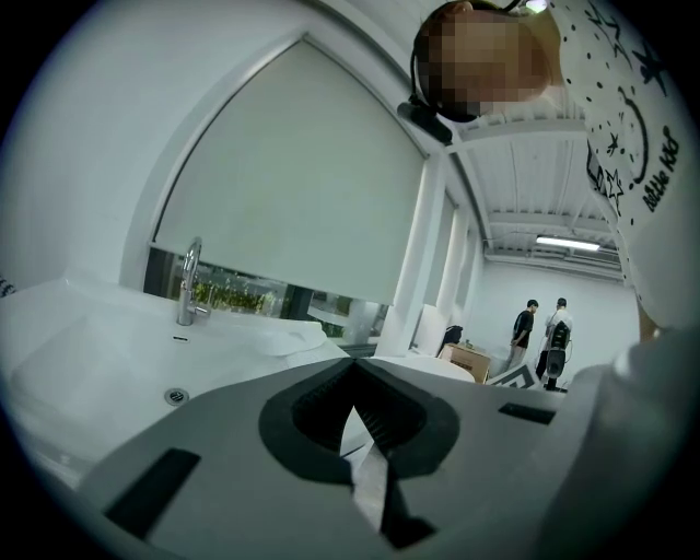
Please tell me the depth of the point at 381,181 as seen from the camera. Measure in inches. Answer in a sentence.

Relative to the camera, the point at 381,181 sits at a depth of 41.8 in.

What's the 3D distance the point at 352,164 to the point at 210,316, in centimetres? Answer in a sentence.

The Euclidean distance from the point at 352,164 to the point at 210,316 measures 105.1 cm.

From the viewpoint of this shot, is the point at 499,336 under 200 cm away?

Nope

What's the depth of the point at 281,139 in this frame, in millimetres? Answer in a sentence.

Measured from the camera, the point at 281,139 is 616 mm away.

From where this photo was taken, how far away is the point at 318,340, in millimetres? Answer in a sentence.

In camera coordinates, the point at 318,340 has a depth of 590 mm.

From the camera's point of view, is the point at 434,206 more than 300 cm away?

Nope

